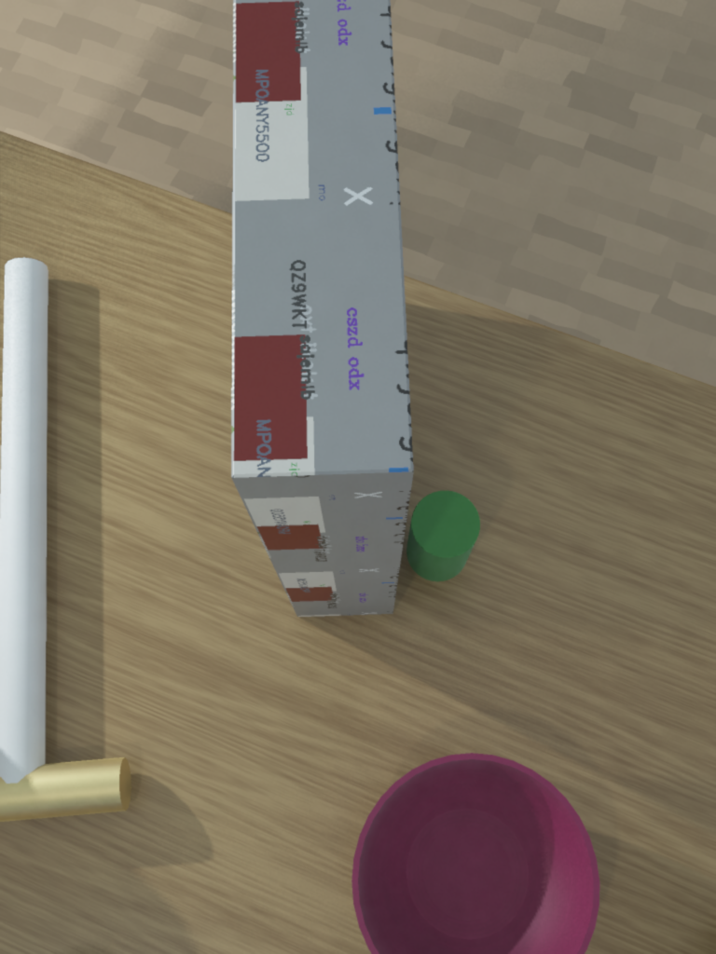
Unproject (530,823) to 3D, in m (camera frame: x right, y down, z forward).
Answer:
(0.089, 0.179, 0.513)

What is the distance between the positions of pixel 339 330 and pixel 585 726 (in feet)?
1.06

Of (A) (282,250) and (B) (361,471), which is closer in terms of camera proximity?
(B) (361,471)

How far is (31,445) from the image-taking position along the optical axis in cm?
56.4

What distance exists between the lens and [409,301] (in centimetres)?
61.2

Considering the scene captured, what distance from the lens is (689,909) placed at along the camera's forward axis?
20.18 inches

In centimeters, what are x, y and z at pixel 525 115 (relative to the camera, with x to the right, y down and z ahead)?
(23.8, -51.5, 141.4)

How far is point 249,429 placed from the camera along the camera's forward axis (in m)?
0.29

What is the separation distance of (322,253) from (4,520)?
1.041 ft

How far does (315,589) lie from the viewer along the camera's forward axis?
0.47m

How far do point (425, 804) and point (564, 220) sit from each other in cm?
102.7

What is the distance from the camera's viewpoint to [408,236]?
4.467 ft

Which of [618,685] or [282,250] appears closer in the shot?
[282,250]

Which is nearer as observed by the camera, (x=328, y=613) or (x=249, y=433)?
(x=249, y=433)

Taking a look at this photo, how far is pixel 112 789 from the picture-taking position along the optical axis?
1.665 feet

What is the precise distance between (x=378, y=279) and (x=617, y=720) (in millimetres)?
330

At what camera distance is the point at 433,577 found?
0.55m
